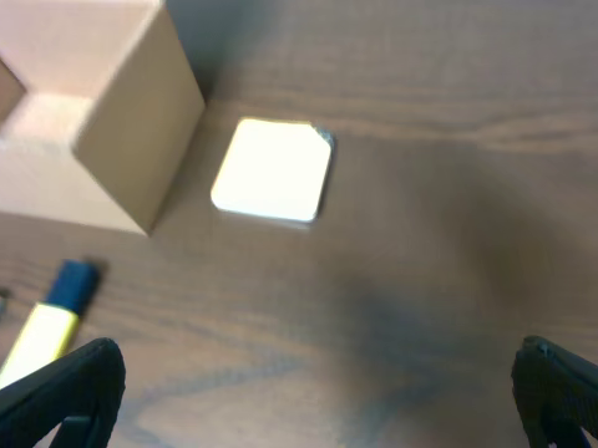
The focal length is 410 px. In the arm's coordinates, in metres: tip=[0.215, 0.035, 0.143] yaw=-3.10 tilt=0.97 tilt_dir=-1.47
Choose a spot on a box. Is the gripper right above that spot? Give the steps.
Box: at (75, 162)
Where the gripper would land: (338, 425)
Gap right in the image ≈ -0.137 m
Gap up in the image ≈ 0.123 m
Image right, in the arm's axes = (cos(yaw), sin(yaw)) = (cos(-3.10), sin(-3.10)) = (-0.999, -0.042)
Image up, in the arm's axes = (-sin(yaw), cos(yaw)) = (0.042, -0.999)
Move = gap right × image right + gap up × image up = -0.137 × (-0.999, -0.042) + 0.123 × (0.042, -0.999) = (0.142, -0.117) m
New position = tip + move = (0.215, 0.035) + (0.142, -0.117) = (0.357, -0.082) m
Length of the move = √(0.142² + (-0.117)²) = 0.184 m
Lined up (within 0.02 m)? 0.184 ≥ 0.02, so no
